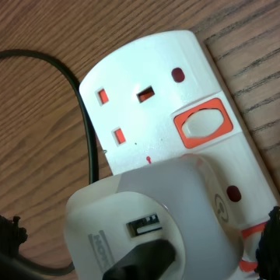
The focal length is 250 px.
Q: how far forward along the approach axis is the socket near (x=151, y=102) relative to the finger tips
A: ~4cm
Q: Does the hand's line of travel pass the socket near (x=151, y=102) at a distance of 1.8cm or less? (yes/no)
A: no
